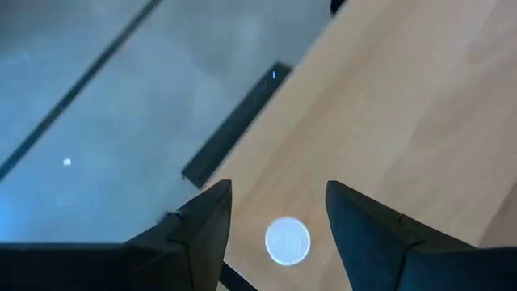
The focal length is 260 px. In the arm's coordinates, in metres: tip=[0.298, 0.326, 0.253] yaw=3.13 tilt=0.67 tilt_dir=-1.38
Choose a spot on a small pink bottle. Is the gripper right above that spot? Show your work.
Small pink bottle: at (287, 241)
Going straight down, the gripper lands at: (294, 211)
Offset right in the image ≈ -0.002 m
Offset up in the image ≈ -0.021 m
Image right, in the arm's axes = (cos(yaw), sin(yaw)) = (cos(3.13), sin(3.13)) = (-1.000, 0.012)
Image up, in the arm's axes = (-sin(yaw), cos(yaw)) = (-0.012, -1.000)
Move = offset right × image right + offset up × image up = -0.002 × (-1.000, 0.012) + (-0.021) × (-0.012, -1.000) = (0.002, 0.021) m
Goal = tip + move = (0.298, 0.326) + (0.002, 0.021) = (0.300, 0.347) m
Distance to move = √(0.002² + 0.021²) = 0.021 m
Lined up (within 0.02 m)? 0.021 ≥ 0.02, so no
